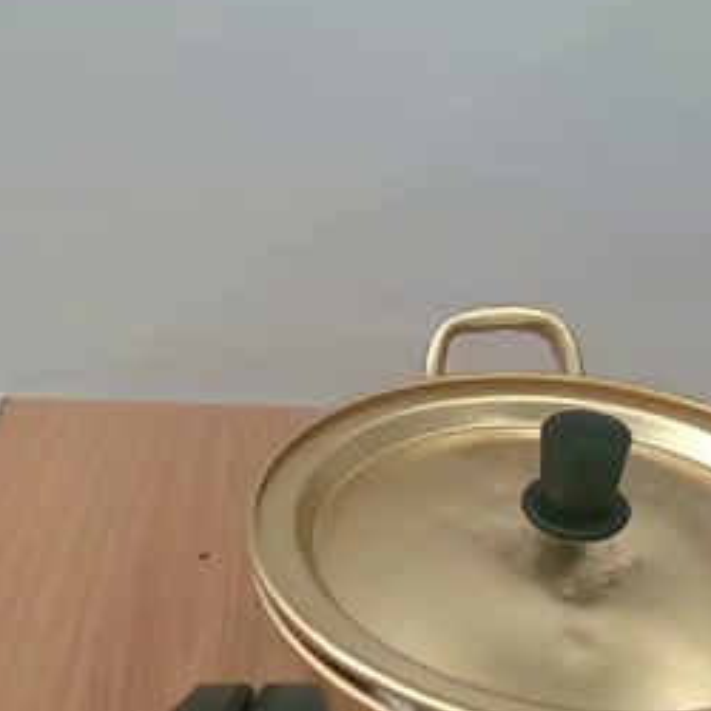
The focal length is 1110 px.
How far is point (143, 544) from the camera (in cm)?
40.0
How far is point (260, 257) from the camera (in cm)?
46.1
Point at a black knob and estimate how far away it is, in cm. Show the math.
Pixel: (575, 504)
Edges: (575, 410), (575, 538)
Span in the image = 538 − 410 = 128 px
Real span ≈ 3.2 cm
Distance = focal length × real span / span in the image = 1110 × 3.2 / 128 = 27.8 cm
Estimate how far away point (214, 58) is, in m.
0.420
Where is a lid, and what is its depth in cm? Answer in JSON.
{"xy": [564, 558], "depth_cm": 27.1}
